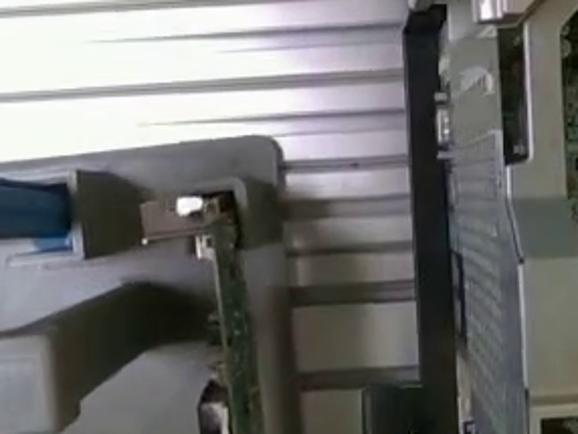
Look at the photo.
**Identify the one closer to the camera: point x=203, y=154 or point x=550, y=21.**
point x=550, y=21

**Which is closer to where the photo was taken from, point x=354, y=81 or point x=550, y=424?**
point x=550, y=424

**Please report the distance between the lens and point x=423, y=7.**
around 30.3 cm

